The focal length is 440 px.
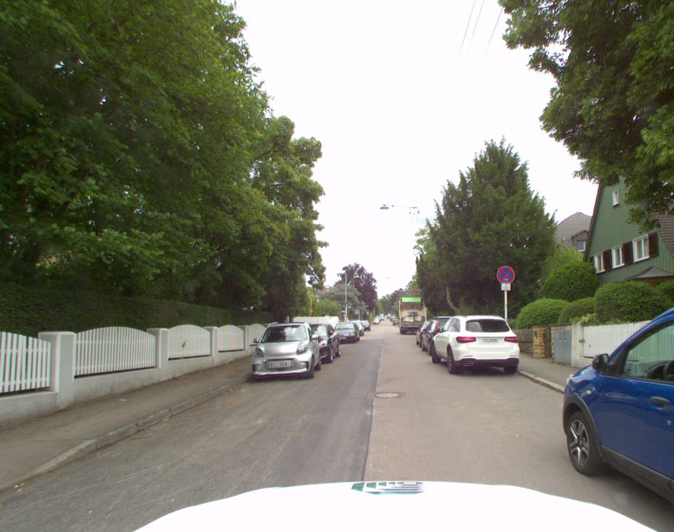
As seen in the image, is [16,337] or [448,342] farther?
[448,342]

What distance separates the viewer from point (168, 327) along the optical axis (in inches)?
508

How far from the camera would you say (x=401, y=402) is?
753cm

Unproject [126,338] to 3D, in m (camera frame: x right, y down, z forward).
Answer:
(-4.68, 1.66, 10.35)

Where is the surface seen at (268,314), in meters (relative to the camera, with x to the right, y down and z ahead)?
(-3.49, 2.60, 23.65)

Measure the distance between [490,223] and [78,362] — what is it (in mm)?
20563

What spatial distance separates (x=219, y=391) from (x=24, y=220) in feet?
15.8

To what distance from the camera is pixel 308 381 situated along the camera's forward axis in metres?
11.2

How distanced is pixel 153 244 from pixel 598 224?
72.9 feet

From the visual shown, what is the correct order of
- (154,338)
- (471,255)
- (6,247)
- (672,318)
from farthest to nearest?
(471,255)
(154,338)
(6,247)
(672,318)

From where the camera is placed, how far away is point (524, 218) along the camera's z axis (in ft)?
87.0

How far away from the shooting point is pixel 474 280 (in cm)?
2708

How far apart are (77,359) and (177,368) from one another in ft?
12.8

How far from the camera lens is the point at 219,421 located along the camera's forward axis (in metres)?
7.18

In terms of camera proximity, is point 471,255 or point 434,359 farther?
point 471,255

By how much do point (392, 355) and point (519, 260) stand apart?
1104 centimetres

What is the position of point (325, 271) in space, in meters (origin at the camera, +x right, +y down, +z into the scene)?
(-0.42, 0.29, 19.65)

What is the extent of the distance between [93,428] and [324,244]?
1584 cm

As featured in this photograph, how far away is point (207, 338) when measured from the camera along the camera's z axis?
14817mm

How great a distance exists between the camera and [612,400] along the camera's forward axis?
3.41 m

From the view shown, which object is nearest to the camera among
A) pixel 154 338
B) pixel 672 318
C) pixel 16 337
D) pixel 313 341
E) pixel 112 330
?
pixel 672 318

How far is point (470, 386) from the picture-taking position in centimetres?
946
